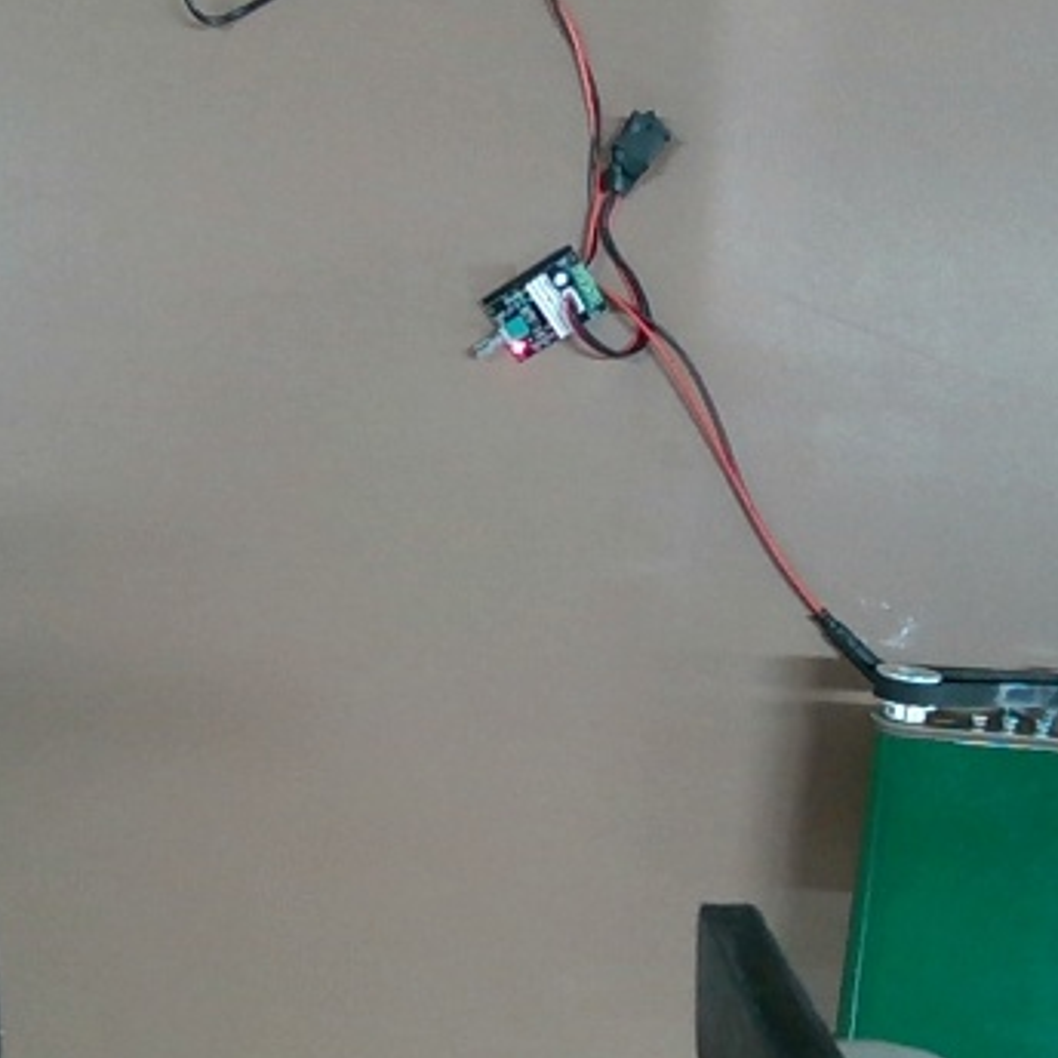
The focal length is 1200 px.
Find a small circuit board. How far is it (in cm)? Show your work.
Position in the image: (545, 302)
Edges: (474, 349), (591, 275)
Apparent size = sqrt((591 - 474)^2 + (349 - 275)^2) = 138 px
Physical size: about 6.5 cm
Distance from the camera = focal length * physical size / apparent size = 1200 * 6.5 / 138 = 56.5 cm
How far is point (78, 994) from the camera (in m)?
0.593
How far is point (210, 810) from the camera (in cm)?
58.6
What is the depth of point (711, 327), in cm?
57.0
